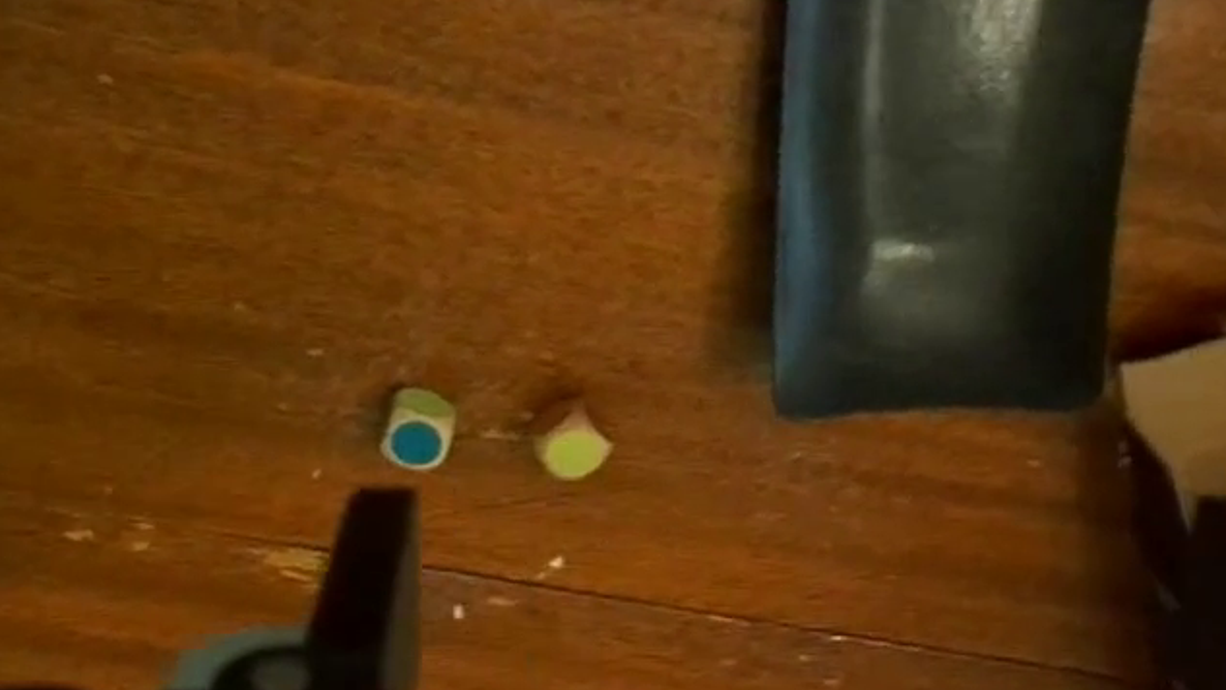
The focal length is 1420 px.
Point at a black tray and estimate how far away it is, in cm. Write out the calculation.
Position in the image: (959, 154)
Opposite edges: (779, 43), (1139, 62)
Size in pixels = √((1139 - 779)² + (62 - 43)²) = 361 px
True size ≈ 10.3 cm
Depth = focal length × true size / size in pixels = 1420 × 10.3 / 361 = 40.5 cm
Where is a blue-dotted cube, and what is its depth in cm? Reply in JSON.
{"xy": [421, 429], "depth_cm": 44.7}
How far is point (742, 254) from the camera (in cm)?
44.1
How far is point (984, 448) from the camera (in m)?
0.476
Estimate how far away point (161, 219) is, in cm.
42.9
